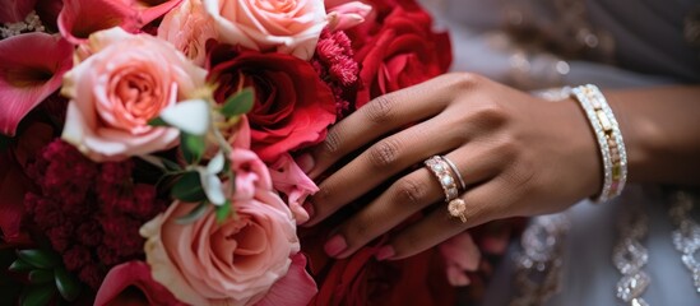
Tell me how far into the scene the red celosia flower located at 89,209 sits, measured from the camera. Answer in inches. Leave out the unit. 20.2
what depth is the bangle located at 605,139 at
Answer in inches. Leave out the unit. 25.5
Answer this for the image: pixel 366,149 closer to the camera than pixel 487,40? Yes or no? Yes
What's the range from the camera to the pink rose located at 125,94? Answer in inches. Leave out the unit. 19.4
